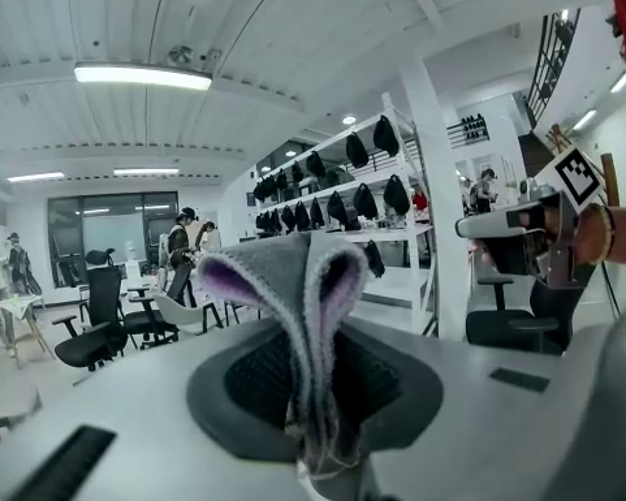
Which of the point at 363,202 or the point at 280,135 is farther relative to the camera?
the point at 280,135

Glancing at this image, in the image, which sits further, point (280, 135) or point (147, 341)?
point (280, 135)

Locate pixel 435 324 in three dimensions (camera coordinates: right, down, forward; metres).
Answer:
(1.148, 0.730, 1.682)

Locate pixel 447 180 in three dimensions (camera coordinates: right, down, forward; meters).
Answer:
(1.131, -0.553, 1.392)

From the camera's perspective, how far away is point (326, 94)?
2014mm

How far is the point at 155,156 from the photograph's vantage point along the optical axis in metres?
2.615

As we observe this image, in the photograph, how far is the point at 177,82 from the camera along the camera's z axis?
1.072m

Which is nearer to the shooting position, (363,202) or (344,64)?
(363,202)

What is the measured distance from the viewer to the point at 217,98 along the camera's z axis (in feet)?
6.205

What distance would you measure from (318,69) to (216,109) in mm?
1512

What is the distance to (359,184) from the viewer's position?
1394mm

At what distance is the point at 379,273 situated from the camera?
140.7 centimetres

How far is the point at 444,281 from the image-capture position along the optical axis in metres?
1.550

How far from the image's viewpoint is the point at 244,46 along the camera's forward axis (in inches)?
46.25

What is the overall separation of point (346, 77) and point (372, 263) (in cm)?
214.3

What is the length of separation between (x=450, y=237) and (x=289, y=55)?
2.358 meters

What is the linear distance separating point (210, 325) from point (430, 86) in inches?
113.80

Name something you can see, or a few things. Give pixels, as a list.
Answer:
- cloth [279, 276]
